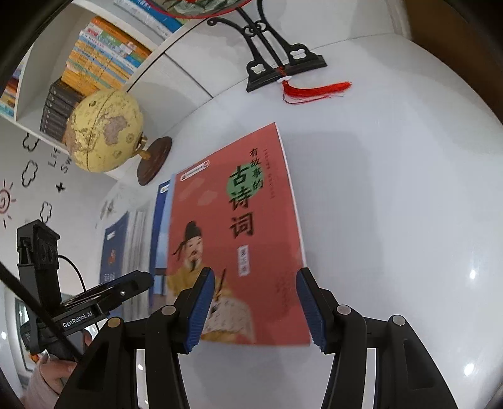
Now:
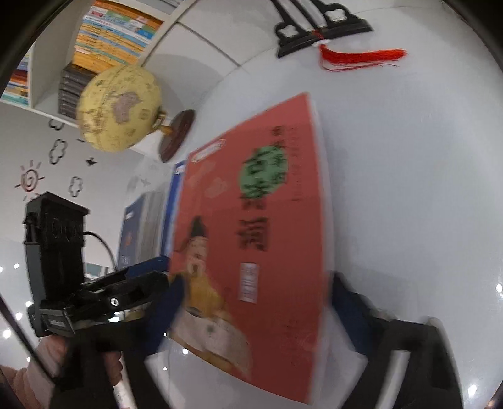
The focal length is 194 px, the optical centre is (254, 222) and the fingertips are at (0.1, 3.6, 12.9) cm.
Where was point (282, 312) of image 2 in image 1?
[273, 275]
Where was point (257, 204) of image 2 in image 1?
[244, 205]
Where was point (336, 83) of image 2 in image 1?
[297, 113]
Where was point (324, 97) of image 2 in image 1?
[288, 125]
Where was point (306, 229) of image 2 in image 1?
[282, 216]
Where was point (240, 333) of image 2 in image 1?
[240, 302]
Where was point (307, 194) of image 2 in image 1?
[281, 193]
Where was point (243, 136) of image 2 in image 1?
[226, 157]
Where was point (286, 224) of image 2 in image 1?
[267, 215]
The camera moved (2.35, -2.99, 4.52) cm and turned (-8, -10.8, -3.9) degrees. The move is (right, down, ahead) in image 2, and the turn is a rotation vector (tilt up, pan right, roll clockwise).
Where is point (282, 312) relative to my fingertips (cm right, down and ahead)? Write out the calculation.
Same point in image 1: (273, 275)
Lens distortion: too large to triangulate
Depth by eye ≈ 10.6 cm
Right of the camera ≈ 1.7 cm
Down from the camera ≈ 5.4 cm
From the fingertips = (right, down, depth) − fingertips = (1.7, 5.4, 10.6) − (0.1, 3.6, 12.9) = (1.6, 1.8, -2.3) cm
If I closed now, would that point be between the fingertips? maybe
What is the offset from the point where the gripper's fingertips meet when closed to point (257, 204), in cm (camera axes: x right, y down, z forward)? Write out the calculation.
Same point in image 1: (244, 205)
Lens distortion: small
With the camera's turn undone = (244, 205) rotated by (8, 10.8, 3.9) degrees = (283, 177)
Disparity in y = 177 − 204 = -27 px
Pixels from centre = 177 − 222 = -45 px
Depth = (focal length × move down − pixels from centre × move ahead) / disparity = (194 × (-2.99) − (-45) × 4.52) / (-27) = (-580.06 − (-203.4)) / (-27) = -376.66 / (-27) = 14.0 cm
Right of the camera = (x − centre x) × depth / focal length = (257 − 254) × 14.0 / 194 = 0.2 cm
Down from the camera = (y − centre y) × depth / focal length = (204 − 222) × 14.0 / 194 = -1.3 cm
From the fingertips = (right, down, depth) − fingertips = (0.2, -1.3, 14.0) − (0.1, 3.6, 12.9) = (0.1, -4.9, 1.1) cm
If I closed now, would that point be between the fingertips? no
